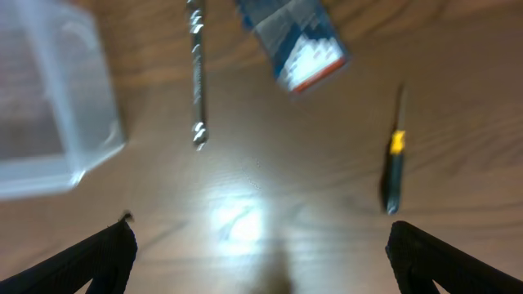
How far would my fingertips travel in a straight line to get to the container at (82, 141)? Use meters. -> roughly 0.226 m
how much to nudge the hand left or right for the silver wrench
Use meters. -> 0.073 m to the left
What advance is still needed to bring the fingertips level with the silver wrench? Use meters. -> roughly 0.231 m
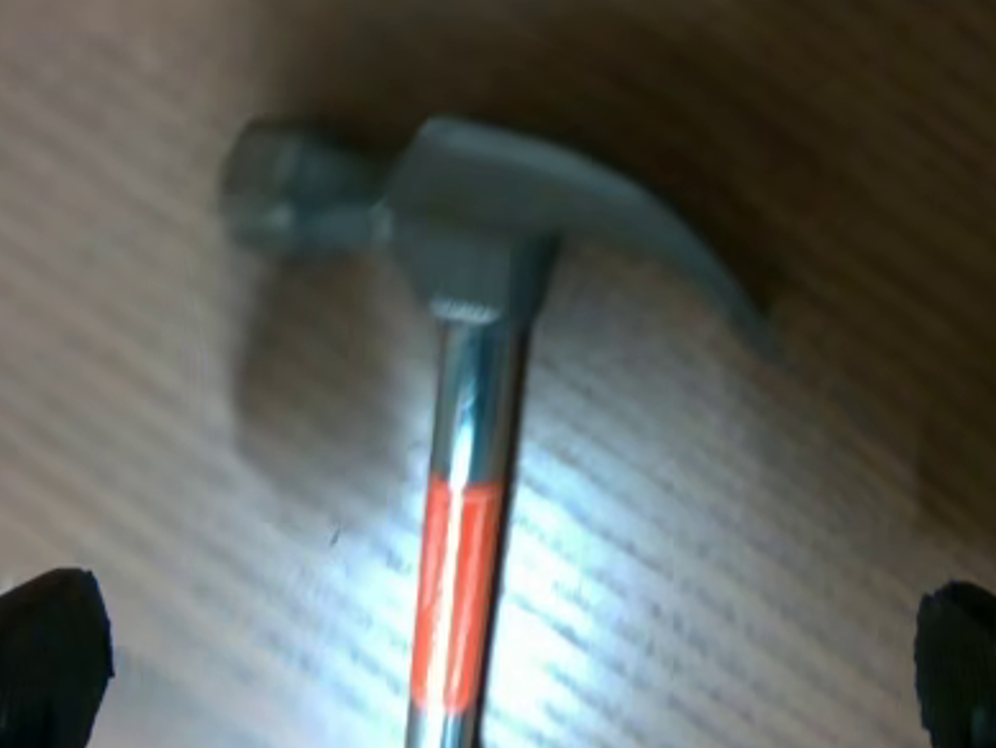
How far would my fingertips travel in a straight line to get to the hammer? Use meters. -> roughly 0.048 m
